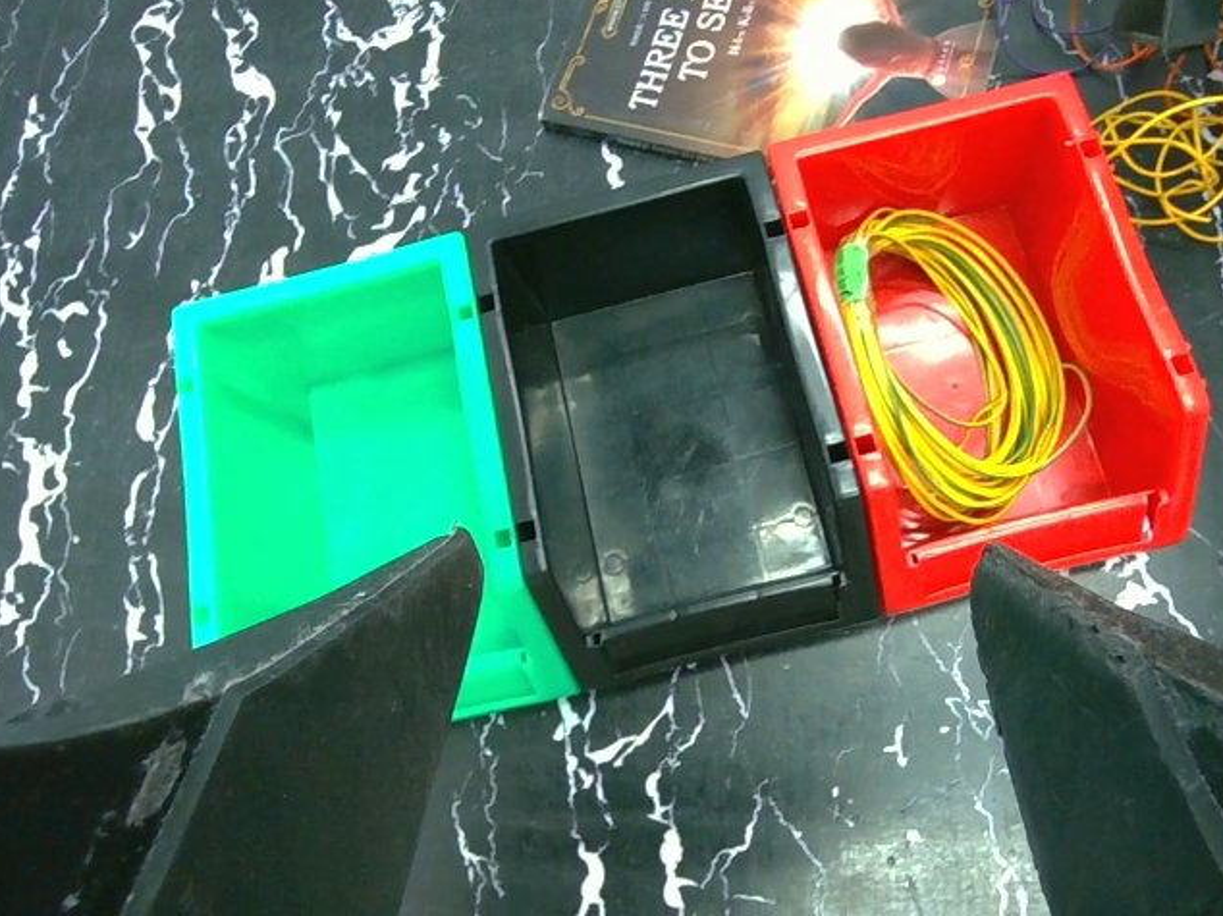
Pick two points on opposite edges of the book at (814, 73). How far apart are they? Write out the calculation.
True size ≈ 21.2 cm
Edge pixels: (558, 73), (990, 73)
Size in the image = 990 - 558 = 432 px
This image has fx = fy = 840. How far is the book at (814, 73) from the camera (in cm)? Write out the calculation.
Depth = focal length · true size / size in the image = 840 · 21.2 / 432 = 41.2 cm
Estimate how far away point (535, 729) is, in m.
0.353
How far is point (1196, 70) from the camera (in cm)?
39.6
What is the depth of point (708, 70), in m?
0.410
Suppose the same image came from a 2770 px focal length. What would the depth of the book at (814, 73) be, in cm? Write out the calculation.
Depth = focal length · true size / size in the image = 2770 · 21.2 / 432 = 135.9 cm
